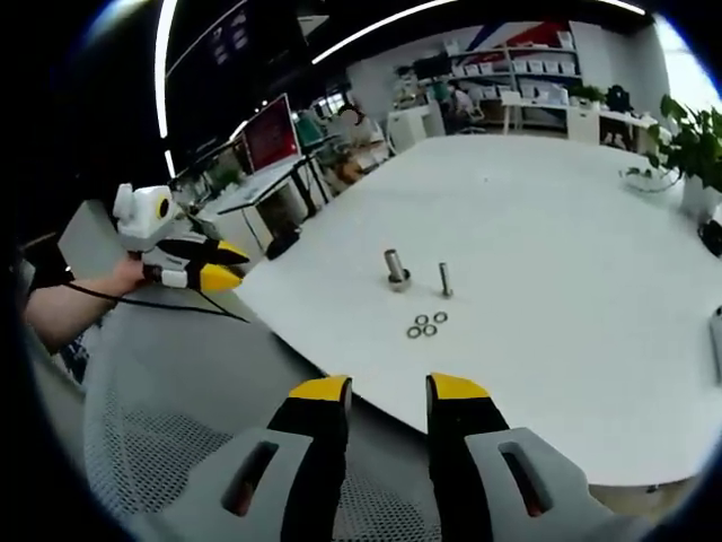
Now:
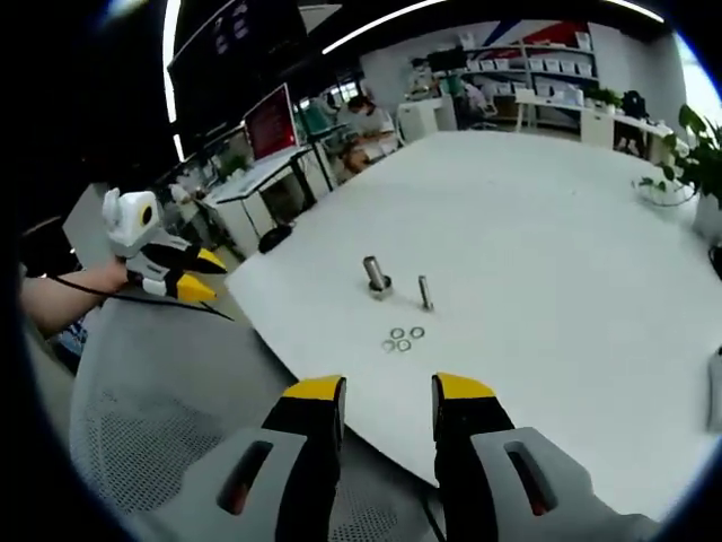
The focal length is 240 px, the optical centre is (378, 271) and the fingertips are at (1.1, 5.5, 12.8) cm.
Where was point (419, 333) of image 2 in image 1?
[442, 318]
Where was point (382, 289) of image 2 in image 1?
[402, 281]
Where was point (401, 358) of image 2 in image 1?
[427, 343]
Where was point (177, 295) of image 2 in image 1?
[200, 286]
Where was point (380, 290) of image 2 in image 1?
[400, 282]
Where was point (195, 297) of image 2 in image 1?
[220, 285]
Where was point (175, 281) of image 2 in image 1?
[197, 271]
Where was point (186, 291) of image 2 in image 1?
[210, 280]
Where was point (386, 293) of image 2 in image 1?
[405, 284]
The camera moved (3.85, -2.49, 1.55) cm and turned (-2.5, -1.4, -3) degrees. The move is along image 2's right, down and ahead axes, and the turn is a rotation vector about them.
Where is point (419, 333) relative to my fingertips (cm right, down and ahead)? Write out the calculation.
Same point in image 1: (442, 318)
Lens distortion: small
Corrected for the turn = (442, 318) rotated by (2.5, 1.4, 3) degrees = (446, 311)
Shift in x = 446 - 419 = 27 px
Pixels from centre = 446 - 378 = 68 px
Depth = (focal length * move right - pixels from centre * move ahead) / shift = (240 * 3.85 - 68 * 1.55) / 27 = (924 - 105.4) / 27 = 818.6 / 27 = 30.3 cm
Right of the camera: about 5.4 cm
Down from the camera: about 8.1 cm
Offset = (right, down, depth) - fingertips = (5.4, 8.1, 30.3) - (1.1, 5.5, 12.8) = (4.3, 2.6, 17.5) cm
Would closing now pinch that exact spot? no
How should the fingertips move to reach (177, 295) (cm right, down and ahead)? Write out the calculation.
Same point in image 1: (200, 286)
Lens distortion: too large to triangulate
Estimated depth: about 20.0 cm
Right of the camera: about -22.9 cm
Down from the camera: about 2.7 cm
Offset = (right, down, depth) - fingertips = (-22.9, 2.7, 20.0) - (1.1, 5.5, 12.8) = (-24.0, -2.8, 7.2) cm
Would closing now pinch that exact spot? no
